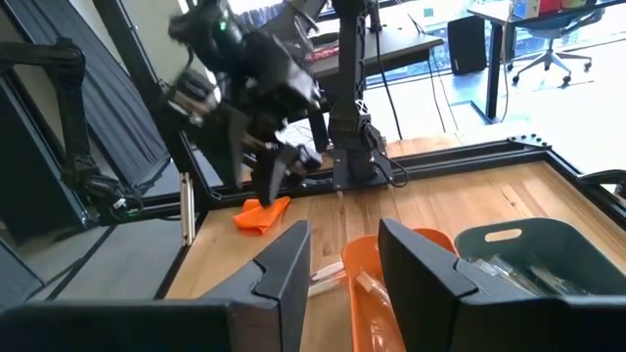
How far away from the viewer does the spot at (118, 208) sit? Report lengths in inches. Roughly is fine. 30 inches
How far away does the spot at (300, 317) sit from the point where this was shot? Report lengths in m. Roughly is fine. 0.08 meters
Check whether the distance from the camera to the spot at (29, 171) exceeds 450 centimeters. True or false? false
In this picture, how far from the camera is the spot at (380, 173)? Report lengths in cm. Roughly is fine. 68 centimeters
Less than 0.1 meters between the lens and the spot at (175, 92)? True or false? false
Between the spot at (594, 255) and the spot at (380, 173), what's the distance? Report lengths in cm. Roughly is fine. 39 centimeters
